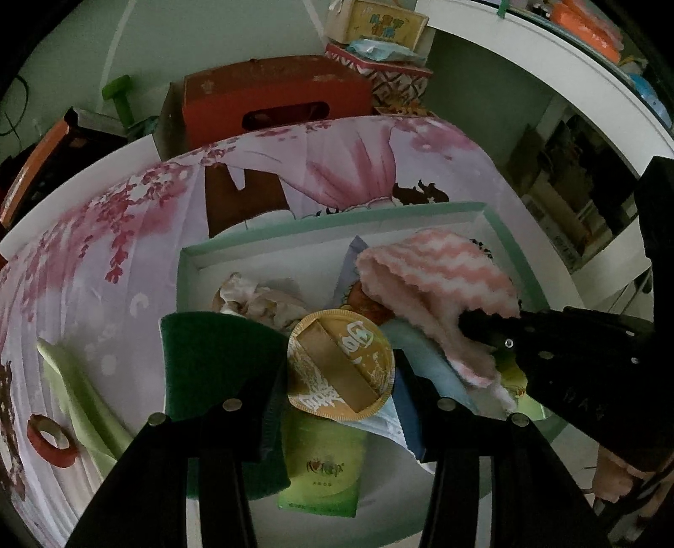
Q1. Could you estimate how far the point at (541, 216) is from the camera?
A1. 39.9 centimeters

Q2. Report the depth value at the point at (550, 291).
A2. 22.8 centimeters

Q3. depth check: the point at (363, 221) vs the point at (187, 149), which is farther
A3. the point at (187, 149)

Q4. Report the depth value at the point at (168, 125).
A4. 28.3 centimeters

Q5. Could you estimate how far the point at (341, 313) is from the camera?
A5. 11.0 centimeters

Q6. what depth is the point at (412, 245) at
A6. 16.1 centimeters

